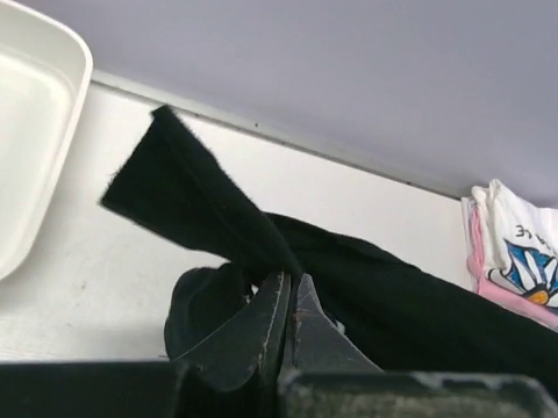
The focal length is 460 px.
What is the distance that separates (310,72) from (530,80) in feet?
1.04

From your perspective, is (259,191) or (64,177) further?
(259,191)

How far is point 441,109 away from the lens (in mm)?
706

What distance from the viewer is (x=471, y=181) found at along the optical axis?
87.5 centimetres

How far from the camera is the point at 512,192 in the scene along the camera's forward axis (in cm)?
86.9

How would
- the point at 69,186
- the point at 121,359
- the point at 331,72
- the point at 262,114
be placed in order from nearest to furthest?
the point at 121,359 → the point at 69,186 → the point at 331,72 → the point at 262,114

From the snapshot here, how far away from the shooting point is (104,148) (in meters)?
0.63

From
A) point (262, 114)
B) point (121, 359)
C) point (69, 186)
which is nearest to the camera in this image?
point (121, 359)

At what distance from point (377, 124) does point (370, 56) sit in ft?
0.47

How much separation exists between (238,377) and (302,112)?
2.255ft

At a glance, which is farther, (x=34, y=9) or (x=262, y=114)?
(x=262, y=114)

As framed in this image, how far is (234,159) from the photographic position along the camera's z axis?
2.321 ft

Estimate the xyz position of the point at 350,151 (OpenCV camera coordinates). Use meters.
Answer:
(0.126, -0.101, 0.805)

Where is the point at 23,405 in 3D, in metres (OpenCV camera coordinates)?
(-0.018, 0.014, 0.032)

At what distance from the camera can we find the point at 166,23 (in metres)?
0.60

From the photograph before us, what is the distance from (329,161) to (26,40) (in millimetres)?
465

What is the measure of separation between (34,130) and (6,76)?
8.5cm

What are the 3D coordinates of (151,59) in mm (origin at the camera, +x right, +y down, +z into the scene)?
(-176, -207, 654)

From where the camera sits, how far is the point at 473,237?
831 mm

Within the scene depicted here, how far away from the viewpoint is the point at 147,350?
0.54 m

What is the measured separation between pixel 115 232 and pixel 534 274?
0.70 meters

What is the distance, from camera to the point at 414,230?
80.0cm

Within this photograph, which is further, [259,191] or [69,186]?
[259,191]
